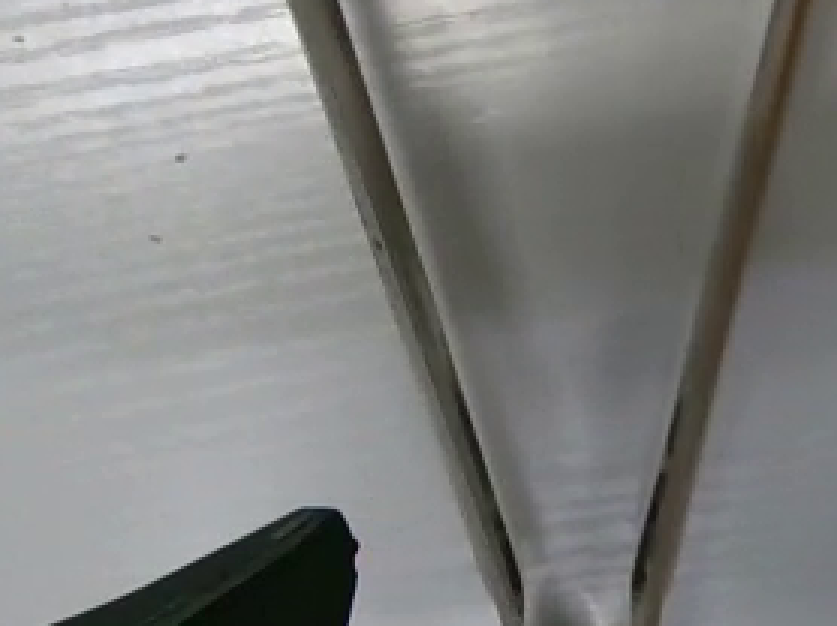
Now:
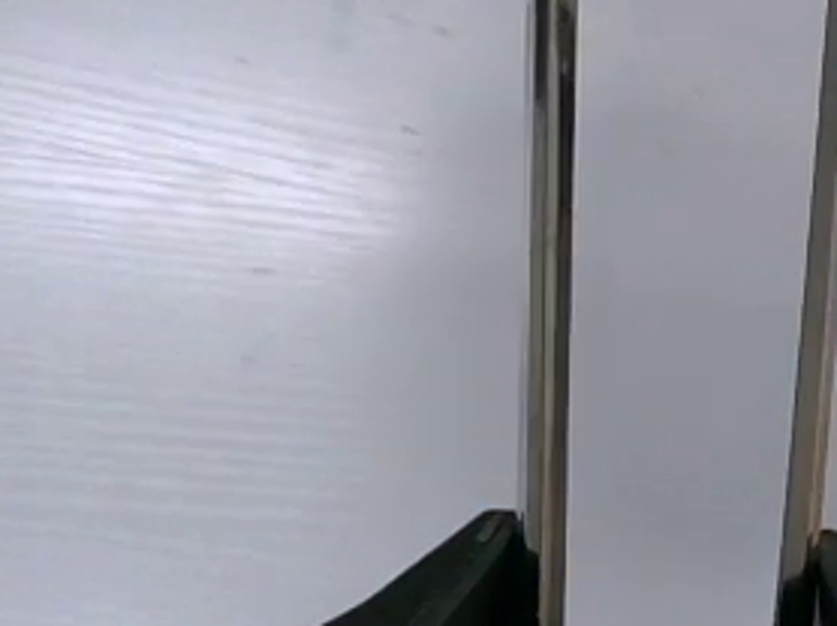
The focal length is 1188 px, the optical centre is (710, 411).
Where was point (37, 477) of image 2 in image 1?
out of view
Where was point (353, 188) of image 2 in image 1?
out of view
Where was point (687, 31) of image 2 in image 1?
out of view
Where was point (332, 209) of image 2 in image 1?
out of view
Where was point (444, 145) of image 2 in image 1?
out of view
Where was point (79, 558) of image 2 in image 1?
out of view
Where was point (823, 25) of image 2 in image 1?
out of view
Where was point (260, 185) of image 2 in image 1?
out of view
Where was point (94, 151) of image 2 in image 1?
out of view
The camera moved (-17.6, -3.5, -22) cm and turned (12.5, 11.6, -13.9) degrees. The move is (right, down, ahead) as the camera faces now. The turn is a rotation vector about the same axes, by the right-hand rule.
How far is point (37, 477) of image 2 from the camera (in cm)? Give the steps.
Match in image 1: out of view, so can't triangulate
Estimated depth ≈ 34.3 cm
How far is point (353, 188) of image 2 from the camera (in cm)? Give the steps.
Match in image 1: out of view, so can't triangulate
Estimated depth ≈ 34.8 cm
